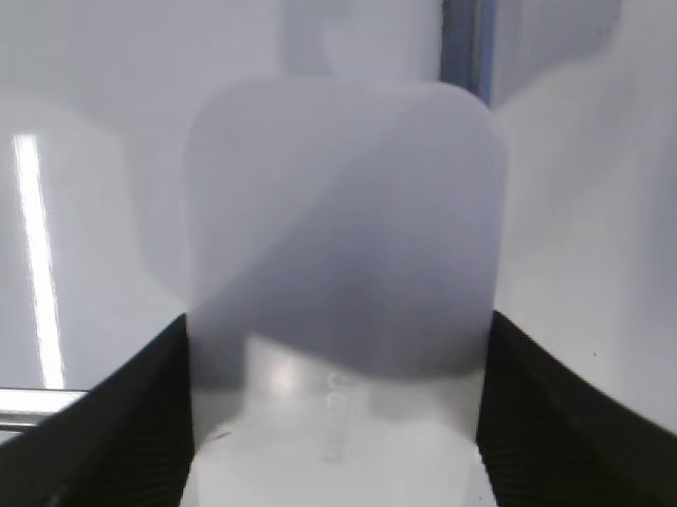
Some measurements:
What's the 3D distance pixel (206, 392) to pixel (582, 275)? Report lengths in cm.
15.9 cm
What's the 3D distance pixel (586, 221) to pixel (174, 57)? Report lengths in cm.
16.9 cm
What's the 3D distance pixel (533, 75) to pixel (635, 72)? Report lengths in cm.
3.6 cm
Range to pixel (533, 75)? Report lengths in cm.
19.3 cm
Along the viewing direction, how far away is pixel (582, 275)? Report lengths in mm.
209 mm
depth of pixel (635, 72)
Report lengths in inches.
7.5 in
